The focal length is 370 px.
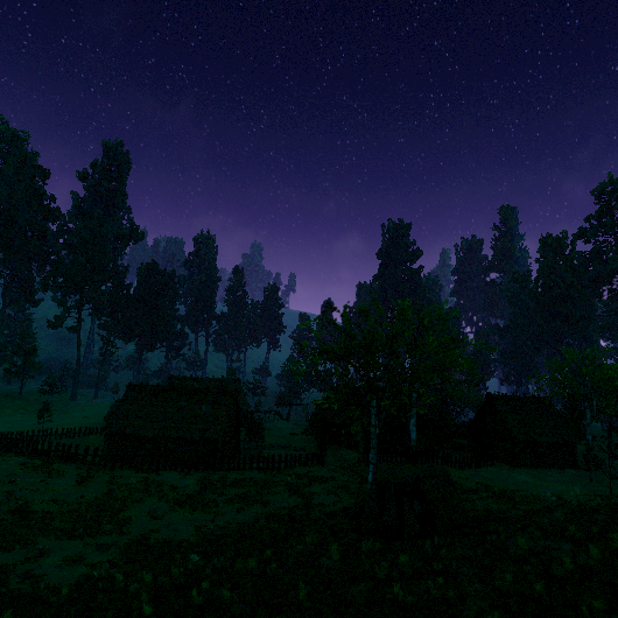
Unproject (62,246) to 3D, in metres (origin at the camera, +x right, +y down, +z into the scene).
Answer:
(-47.01, -11.62, 71.24)

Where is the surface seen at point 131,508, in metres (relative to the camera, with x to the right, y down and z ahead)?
(-9.89, 11.15, 19.93)

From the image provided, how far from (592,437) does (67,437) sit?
65.8 meters

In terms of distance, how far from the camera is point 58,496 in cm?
2031

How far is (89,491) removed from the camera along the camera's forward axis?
21.5 metres

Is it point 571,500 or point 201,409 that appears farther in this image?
point 201,409

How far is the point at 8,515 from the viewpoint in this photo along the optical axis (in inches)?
694

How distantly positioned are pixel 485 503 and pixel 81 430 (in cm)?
4311

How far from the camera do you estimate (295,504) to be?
20066 millimetres

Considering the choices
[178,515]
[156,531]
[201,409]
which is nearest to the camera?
[156,531]

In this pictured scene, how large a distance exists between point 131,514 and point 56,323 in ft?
183

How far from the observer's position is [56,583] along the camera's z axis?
11387mm

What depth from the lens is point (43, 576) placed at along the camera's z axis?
11773 millimetres

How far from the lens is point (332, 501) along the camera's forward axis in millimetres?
20527

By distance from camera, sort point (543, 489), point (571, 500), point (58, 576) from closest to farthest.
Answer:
1. point (58, 576)
2. point (571, 500)
3. point (543, 489)

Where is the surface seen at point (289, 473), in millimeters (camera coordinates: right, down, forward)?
(-1553, 13156, 28791)

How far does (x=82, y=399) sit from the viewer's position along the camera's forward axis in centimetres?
6946

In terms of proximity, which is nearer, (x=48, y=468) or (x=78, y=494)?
(x=78, y=494)

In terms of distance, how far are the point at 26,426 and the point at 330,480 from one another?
44.3 metres

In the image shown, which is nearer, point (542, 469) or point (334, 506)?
point (334, 506)

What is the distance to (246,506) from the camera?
20157 millimetres

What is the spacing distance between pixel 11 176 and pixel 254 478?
87.5 meters

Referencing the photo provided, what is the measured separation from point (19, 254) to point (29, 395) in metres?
26.8
